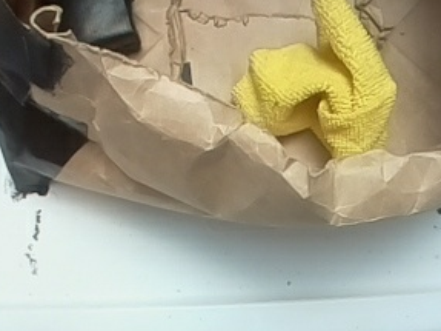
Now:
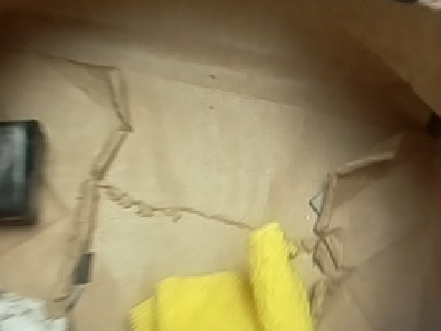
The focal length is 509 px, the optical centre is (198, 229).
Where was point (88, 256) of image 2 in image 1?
[187, 64]
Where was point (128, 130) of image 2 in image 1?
out of view
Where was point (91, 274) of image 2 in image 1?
[193, 78]
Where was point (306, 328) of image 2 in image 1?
[372, 46]
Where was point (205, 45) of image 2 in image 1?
out of view
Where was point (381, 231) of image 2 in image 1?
out of view
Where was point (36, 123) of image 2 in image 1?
out of view
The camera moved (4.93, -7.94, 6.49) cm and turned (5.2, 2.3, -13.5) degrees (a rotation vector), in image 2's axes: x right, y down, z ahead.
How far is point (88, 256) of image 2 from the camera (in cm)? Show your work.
In image 1: (187, 64)
Lens distortion: small
Corrected for the turn = (187, 64) rotated by (-5.2, -2.3, 13.5) degrees = (200, 113)
Disparity in y = 113 − 256 = -143 px
Pixels from centre = 113 − 229 = -116 px
Depth = (focal length × move down − pixels from centre × move ahead) ÷ disparity = (509 × (-7.94) − (-116) × 6.49) ÷ (-143) = (-4041.46 − (-752.84)) ÷ (-143) = -3288.62 ÷ (-143) = 23.0 cm
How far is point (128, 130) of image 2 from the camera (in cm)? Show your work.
In image 1: out of view, so can't triangulate
Estimated depth ≈ 24.1 cm
